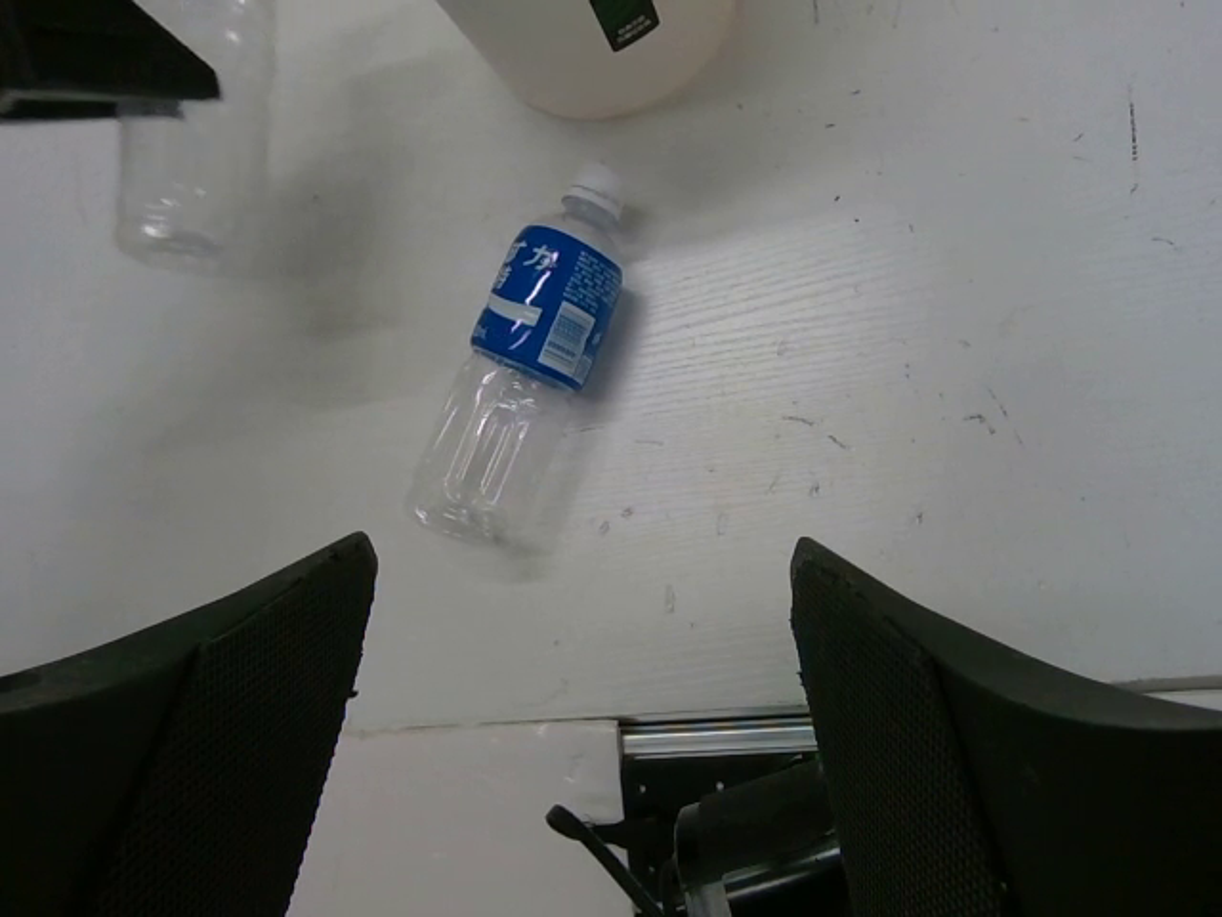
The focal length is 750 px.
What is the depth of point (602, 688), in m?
0.40
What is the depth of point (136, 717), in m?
0.08
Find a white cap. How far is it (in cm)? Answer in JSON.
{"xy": [596, 186], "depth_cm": 38.7}
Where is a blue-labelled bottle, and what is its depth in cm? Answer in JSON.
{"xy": [482, 476], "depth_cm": 43.0}
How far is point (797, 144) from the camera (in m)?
0.40
